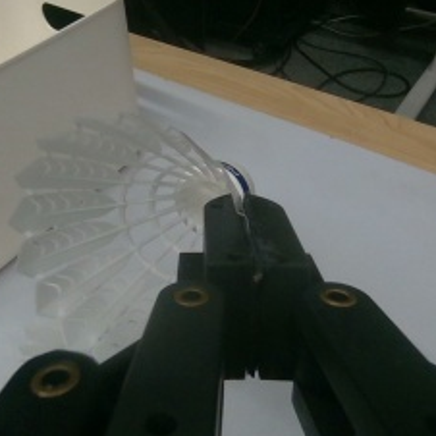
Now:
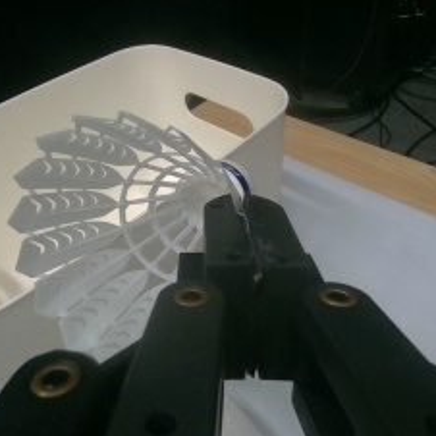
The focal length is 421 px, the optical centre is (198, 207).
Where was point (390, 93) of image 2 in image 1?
[292, 45]
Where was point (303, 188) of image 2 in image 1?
[174, 104]
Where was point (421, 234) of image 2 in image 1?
[275, 136]
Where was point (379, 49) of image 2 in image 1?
out of view
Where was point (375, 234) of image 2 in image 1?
[235, 138]
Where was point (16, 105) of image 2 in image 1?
out of view
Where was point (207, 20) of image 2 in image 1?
out of view
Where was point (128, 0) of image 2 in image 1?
out of view
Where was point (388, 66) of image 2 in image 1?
[288, 17]
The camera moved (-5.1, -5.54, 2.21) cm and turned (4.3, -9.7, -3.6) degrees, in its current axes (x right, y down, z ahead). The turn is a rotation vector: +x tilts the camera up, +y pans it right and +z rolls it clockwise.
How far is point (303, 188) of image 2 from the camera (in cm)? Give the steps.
Match in image 1: (174, 104)
Lens distortion: small
Without the rotation = (174, 104) rotated by (-4.3, 9.7, 3.6) degrees = (251, 137)
Shift in x = 251 - 303 = -52 px
Pixels from centre = 251 - 198 = 53 px
Depth = (focal length × move right - pixels from centre × move ahead) / shift = (421 × (-5.1) - 53 × 2.21) / (-52) = (-2147.1 - 117.13) / (-52) = -2264.23 / (-52) = 43.5 cm
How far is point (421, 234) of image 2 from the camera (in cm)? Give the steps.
Match in image 1: (275, 136)
Lens distortion: small
Without the rotation = (275, 136) rotated by (-4.3, 9.7, 3.6) degrees = (354, 173)
Shift in x = 354 - 421 = -67 px
Pixels from centre = 354 - 198 = 156 px
Depth = (focal length × move right - pixels from centre × move ahead) / shift = (421 × (-5.1) - 156 × 2.21) / (-67) = (-2147.1 - 344.76) / (-67) = -2491.86 / (-67) = 37.2 cm
